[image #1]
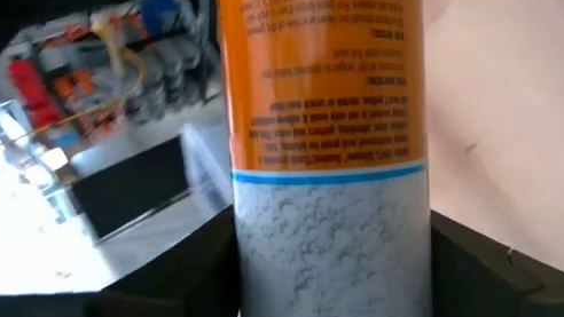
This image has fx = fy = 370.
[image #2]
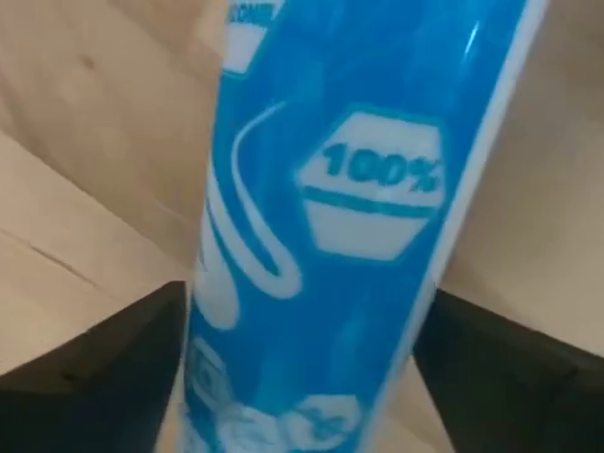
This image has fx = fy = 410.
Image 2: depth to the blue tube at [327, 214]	71 mm.
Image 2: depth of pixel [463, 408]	85 mm.
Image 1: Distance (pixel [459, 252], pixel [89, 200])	4734 mm.
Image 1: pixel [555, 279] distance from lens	61 mm.
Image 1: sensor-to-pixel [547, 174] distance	223 mm.
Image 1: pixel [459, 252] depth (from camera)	76 mm.
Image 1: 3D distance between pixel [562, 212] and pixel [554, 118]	65 mm.
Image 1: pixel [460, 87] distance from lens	249 mm.
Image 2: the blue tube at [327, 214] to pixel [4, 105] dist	92 mm.
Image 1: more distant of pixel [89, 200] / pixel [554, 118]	Pixel [89, 200].
